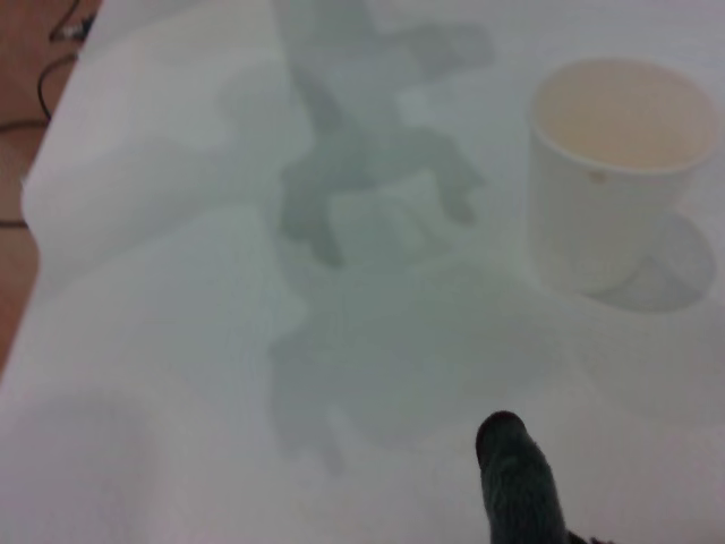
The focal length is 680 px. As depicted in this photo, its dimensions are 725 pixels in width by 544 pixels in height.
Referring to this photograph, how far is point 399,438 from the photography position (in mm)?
284

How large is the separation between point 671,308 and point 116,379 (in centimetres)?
25.6

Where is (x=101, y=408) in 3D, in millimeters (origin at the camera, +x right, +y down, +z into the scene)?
(-114, 57, 294)

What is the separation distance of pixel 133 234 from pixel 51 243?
41 millimetres

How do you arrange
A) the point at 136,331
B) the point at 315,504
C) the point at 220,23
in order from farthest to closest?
the point at 220,23 → the point at 136,331 → the point at 315,504

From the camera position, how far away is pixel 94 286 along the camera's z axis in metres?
0.337

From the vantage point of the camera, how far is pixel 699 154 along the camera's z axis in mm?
269

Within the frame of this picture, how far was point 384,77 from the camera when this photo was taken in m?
0.442

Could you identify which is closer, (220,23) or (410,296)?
(410,296)

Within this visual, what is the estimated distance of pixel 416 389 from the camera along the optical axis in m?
0.298

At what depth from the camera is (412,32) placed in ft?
1.556

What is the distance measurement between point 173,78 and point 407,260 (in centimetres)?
21.1

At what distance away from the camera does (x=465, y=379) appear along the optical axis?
301 mm

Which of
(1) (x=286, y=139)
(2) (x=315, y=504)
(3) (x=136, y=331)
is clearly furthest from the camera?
(1) (x=286, y=139)

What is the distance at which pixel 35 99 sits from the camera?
1.721 m

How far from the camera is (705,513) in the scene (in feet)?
0.862

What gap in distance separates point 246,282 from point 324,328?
0.159ft

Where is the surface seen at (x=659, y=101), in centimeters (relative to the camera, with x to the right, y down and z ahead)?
(12.1, -7.2, 28.9)

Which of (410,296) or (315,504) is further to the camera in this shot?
(410,296)

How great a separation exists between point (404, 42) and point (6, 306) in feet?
3.809

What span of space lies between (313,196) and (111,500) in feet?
0.598

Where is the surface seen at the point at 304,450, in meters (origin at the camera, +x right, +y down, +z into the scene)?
(-0.027, 0.072, 0.281)
